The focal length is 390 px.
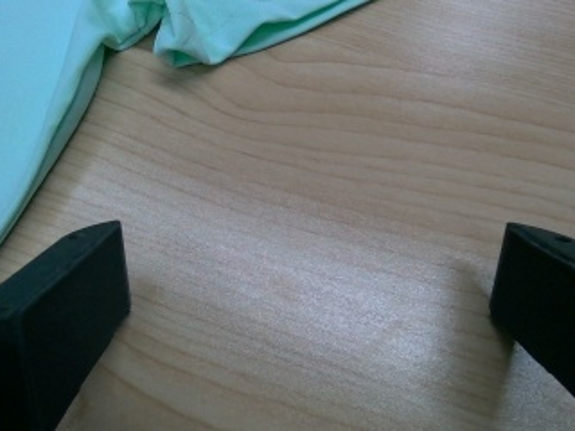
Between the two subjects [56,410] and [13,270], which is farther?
[13,270]

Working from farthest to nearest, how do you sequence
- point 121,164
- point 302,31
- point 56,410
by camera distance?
point 302,31 → point 121,164 → point 56,410

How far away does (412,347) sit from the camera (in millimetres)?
94

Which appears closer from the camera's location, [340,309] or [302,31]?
[340,309]

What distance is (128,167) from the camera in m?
0.116

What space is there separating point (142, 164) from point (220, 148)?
0.024 metres

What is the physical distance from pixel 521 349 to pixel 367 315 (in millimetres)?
37

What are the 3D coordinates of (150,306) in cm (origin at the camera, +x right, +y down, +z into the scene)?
(-3.5, 2.3, 9.8)

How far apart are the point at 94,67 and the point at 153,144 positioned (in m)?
0.036

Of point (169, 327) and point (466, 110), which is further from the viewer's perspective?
point (466, 110)

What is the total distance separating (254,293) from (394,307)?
0.035m

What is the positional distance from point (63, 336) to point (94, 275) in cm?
1.2

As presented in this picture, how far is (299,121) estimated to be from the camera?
4.92 inches

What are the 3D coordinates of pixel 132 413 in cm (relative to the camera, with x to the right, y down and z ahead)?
(-3.5, 4.5, 8.7)

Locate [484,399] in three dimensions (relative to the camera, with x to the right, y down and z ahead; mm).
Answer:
(45, 42, 90)

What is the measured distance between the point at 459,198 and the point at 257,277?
0.062 meters

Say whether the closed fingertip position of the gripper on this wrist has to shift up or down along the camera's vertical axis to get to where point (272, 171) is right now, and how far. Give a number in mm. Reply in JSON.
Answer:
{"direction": "up", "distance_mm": 19}

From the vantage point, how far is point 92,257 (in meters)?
0.071

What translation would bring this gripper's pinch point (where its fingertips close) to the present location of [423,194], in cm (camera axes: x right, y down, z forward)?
(3.4, -1.2, 0.1)

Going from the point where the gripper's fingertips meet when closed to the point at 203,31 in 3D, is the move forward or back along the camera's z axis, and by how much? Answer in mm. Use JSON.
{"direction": "forward", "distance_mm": 21}

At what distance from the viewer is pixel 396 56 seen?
139 mm

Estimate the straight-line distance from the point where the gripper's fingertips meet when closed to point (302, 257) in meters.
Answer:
0.010

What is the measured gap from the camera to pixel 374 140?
0.400 feet

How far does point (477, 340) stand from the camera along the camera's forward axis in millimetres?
96

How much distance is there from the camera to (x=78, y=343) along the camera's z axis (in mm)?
66

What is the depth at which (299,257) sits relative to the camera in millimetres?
104

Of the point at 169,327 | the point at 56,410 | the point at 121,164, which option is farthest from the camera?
the point at 121,164
